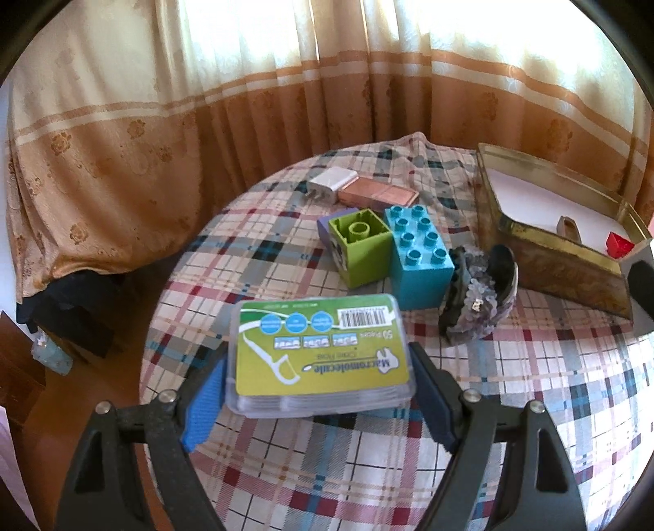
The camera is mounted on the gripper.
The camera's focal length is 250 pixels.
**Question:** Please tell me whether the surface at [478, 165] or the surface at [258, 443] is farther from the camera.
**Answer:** the surface at [478, 165]

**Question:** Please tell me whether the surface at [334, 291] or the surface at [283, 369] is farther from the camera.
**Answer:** the surface at [334, 291]

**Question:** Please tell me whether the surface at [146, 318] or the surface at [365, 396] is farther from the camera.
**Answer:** the surface at [146, 318]

